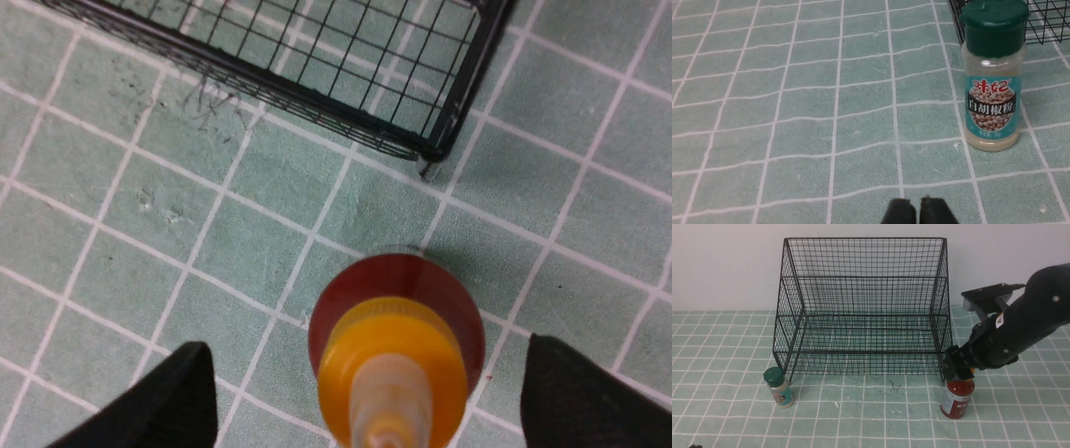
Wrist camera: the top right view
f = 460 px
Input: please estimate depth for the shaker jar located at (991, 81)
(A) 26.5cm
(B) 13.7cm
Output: (A)
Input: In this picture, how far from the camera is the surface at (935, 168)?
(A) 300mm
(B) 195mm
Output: (A)
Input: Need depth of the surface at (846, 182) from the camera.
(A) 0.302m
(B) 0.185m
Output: (A)
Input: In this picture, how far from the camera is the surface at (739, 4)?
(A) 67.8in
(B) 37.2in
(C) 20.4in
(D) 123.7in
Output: (C)
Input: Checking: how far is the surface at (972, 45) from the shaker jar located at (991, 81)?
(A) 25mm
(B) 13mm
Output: (A)
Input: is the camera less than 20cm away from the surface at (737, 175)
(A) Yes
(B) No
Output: (B)
